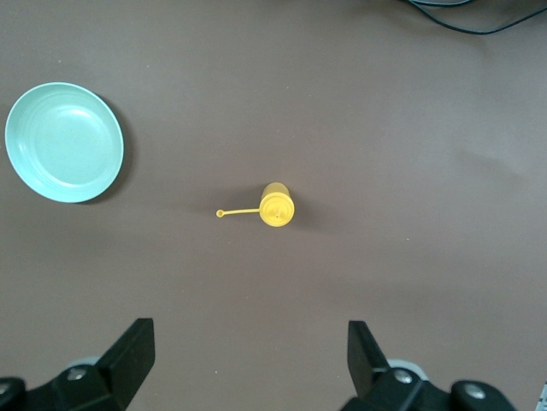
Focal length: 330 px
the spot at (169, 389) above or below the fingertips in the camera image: Below.
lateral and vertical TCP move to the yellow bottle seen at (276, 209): Right 0.014 m, up 0.024 m.
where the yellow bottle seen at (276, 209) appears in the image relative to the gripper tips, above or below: Above.
